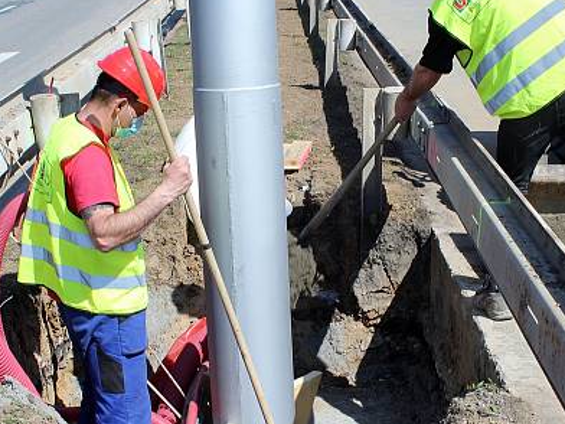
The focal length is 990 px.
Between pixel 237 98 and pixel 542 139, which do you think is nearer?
pixel 237 98

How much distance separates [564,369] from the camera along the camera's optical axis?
2.75 metres

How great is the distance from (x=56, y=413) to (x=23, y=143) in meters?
1.45

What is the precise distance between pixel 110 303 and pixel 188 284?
220 centimetres

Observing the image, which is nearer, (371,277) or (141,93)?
(141,93)

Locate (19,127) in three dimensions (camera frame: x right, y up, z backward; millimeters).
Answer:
(-1336, 428, -5054)

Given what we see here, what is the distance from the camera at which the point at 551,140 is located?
517cm

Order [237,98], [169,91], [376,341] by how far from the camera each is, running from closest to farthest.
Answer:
[237,98]
[376,341]
[169,91]

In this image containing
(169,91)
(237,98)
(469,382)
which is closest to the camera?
(237,98)

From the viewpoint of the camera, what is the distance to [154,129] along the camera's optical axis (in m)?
9.56

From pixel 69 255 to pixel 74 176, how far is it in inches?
15.7

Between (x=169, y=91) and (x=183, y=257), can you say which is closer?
(x=183, y=257)

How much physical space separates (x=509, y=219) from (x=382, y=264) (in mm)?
2201

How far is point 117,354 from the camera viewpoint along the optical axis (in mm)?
4314

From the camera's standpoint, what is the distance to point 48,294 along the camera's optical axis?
217 inches

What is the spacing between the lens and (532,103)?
16.1 feet

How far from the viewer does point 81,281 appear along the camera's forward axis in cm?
422

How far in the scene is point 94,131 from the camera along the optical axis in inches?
160

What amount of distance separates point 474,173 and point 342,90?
5666mm

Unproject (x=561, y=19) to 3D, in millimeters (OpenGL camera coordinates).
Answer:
(1359, 937, -4813)

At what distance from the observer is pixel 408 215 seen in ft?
20.5

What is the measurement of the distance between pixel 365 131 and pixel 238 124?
292 cm

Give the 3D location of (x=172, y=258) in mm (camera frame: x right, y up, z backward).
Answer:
(-719, -306, -6457)
